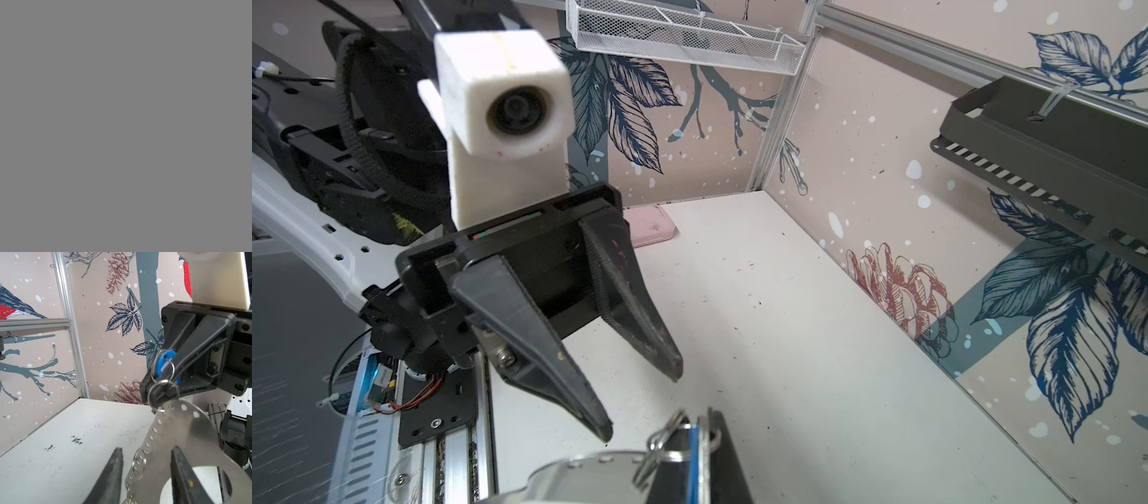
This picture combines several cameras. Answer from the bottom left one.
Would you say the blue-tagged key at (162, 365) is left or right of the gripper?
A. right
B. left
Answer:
A
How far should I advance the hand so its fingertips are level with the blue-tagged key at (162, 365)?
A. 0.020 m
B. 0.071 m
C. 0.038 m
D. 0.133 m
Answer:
C
